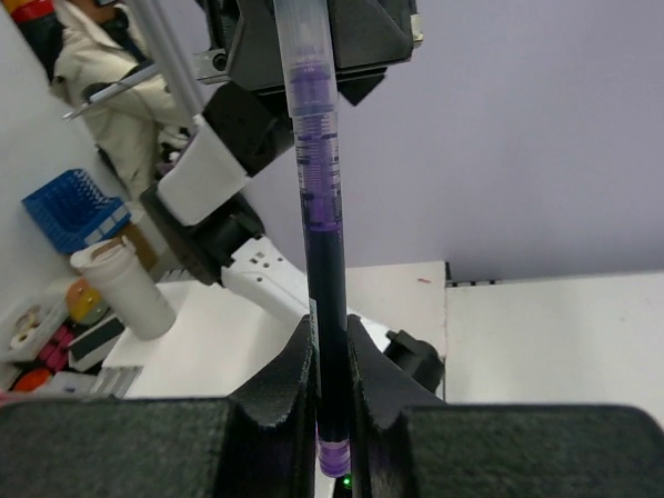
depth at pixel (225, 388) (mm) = 656
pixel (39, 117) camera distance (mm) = 2188
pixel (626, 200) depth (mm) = 594
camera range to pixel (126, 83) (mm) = 816
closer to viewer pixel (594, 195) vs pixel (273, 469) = pixel (273, 469)
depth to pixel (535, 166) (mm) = 588
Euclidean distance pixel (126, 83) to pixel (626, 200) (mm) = 853
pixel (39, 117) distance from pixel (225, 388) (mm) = 2185
